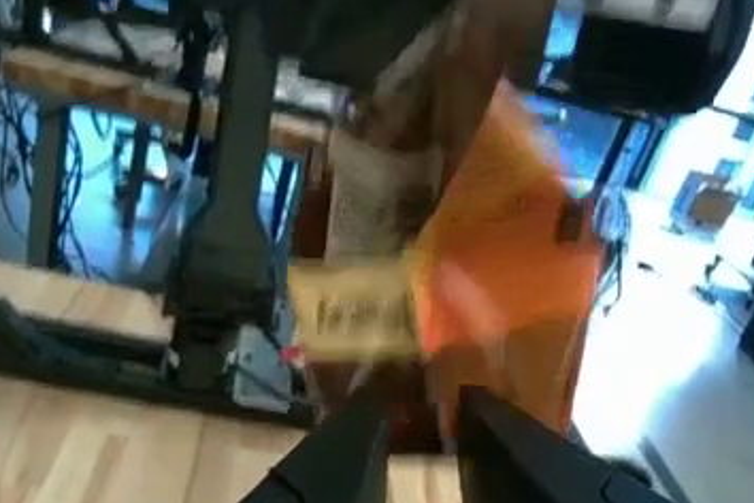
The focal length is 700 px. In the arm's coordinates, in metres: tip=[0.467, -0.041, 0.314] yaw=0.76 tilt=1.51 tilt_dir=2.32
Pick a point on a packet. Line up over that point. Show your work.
Packet: pixel (469, 265)
Spot straight below the gripper: (436, 422)
Offset right in the image ≈ -0.002 m
Offset up in the image ≈ 0.003 m
Image right, in the arm's axes = (cos(yaw), sin(yaw)) = (cos(0.76), sin(0.76)) = (0.725, 0.689)
Image up, in the arm's axes = (-sin(yaw), cos(yaw)) = (-0.689, 0.725)
Move = offset right · image right + offset up · image up = -0.002 · (0.725, 0.689) + 0.003 · (-0.689, 0.725) = (-0.004, 0.001) m
New position = tip + move = (0.467, -0.041) + (-0.004, 0.001) = (0.463, -0.040) m
Distance to move = √((-0.004)² + 0.001²) = 0.004 m
Lined up already (within 0.02 m)? 0.004 < 0.02, so yes
